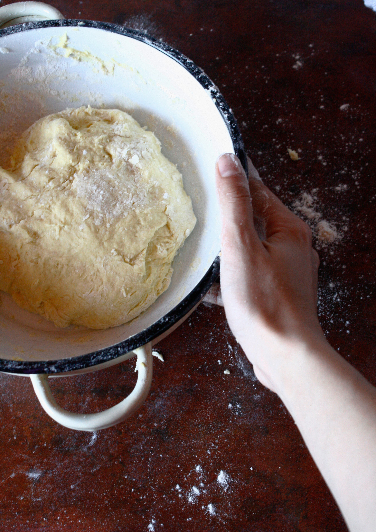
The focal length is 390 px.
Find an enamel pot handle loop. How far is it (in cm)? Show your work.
Pixel: (107, 414)
Edges: (48, 414), (151, 383)
Apparent span = √((151 - 48)² + (414 - 383)²) = 108 px
Physical span ≈ 8.0 cm
Depth = focal length · physical span / apparent span = 390 · 8.0 / 108 = 28.9 cm
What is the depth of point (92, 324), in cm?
36.6
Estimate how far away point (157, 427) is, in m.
0.37
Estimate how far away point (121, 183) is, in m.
0.39
